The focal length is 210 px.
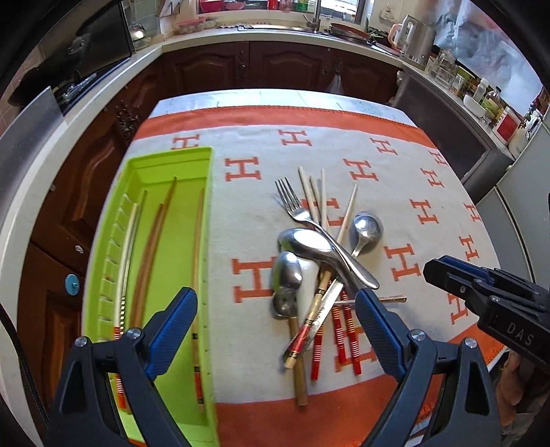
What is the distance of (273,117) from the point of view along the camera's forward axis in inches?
13.45

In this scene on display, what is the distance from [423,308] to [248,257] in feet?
0.702

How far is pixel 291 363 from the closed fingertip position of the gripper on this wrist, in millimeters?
72

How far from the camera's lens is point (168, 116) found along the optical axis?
0.333 meters

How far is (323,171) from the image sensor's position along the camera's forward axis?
27.6cm

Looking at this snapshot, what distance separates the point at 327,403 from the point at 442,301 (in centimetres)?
18.9

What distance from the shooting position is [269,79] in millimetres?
727

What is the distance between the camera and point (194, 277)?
19.3 centimetres

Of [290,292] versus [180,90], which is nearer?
[290,292]

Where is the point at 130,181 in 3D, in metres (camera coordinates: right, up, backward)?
(-0.179, 0.065, -0.214)

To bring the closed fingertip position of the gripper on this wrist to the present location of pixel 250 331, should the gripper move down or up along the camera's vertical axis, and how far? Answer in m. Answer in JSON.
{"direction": "down", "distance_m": 0.054}

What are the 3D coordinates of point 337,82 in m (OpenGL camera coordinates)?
(0.288, 0.681, -0.746)

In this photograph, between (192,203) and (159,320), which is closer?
(159,320)

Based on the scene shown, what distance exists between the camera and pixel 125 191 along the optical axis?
20.5 centimetres

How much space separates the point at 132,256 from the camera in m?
0.195

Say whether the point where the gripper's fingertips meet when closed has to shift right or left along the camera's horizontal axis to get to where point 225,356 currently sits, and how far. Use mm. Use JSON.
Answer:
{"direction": "left", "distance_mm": 43}

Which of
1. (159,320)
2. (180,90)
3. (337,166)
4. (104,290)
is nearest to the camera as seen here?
(159,320)

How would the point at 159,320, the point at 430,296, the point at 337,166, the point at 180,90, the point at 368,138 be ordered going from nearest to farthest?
the point at 159,320 < the point at 430,296 < the point at 337,166 < the point at 368,138 < the point at 180,90

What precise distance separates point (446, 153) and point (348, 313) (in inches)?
32.46

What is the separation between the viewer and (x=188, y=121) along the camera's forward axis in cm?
32.3

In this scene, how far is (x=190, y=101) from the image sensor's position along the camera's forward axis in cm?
37.4

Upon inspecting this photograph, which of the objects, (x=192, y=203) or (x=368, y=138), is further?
(x=368, y=138)

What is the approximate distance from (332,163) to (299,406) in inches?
12.04

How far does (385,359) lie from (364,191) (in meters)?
0.243

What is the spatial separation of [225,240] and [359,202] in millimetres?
174

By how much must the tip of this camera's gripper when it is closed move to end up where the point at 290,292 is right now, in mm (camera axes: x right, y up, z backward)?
(15, -18, -53)

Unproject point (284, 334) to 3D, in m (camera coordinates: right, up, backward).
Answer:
(0.010, -0.092, -0.177)
